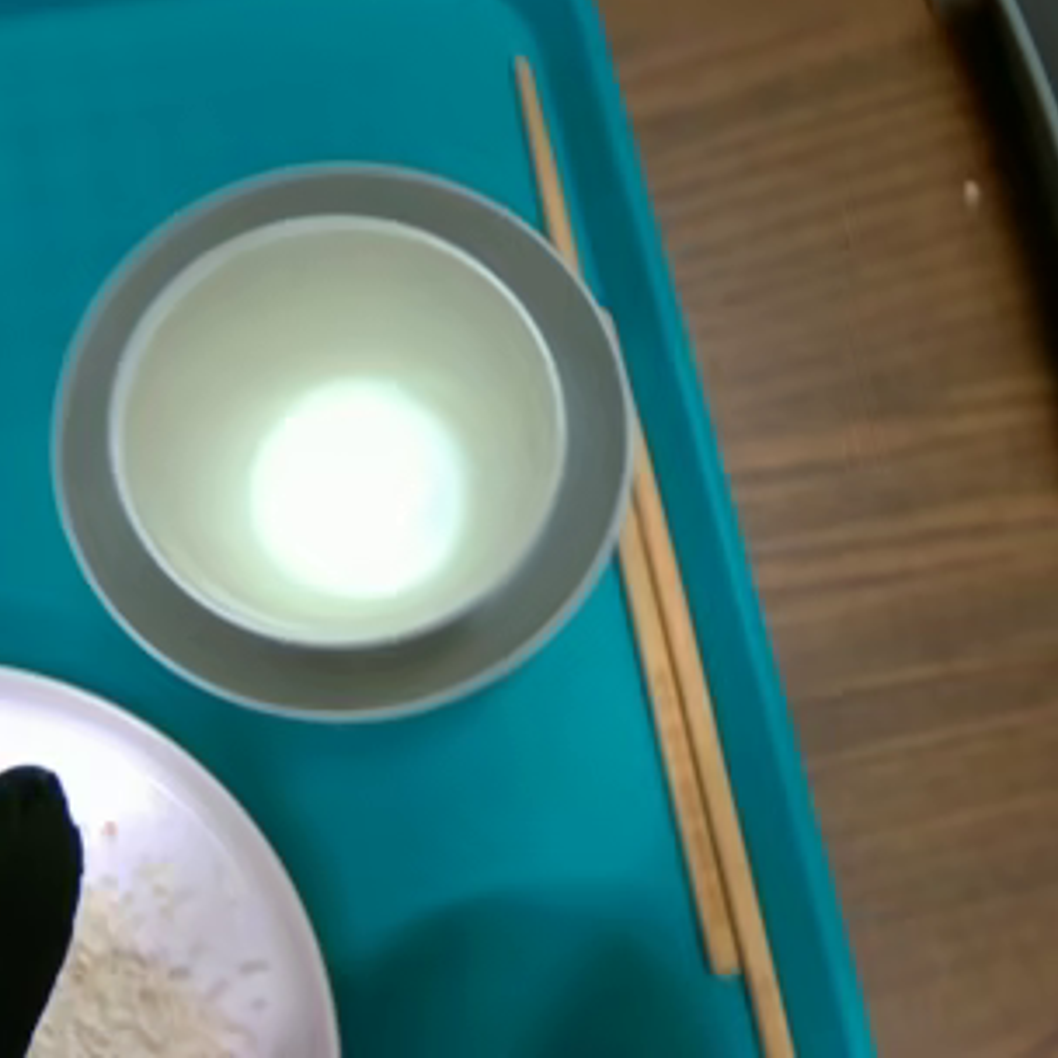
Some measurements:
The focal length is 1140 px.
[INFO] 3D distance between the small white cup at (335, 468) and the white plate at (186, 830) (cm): 8.9
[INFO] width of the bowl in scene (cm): 11.8
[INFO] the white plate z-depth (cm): 25.4
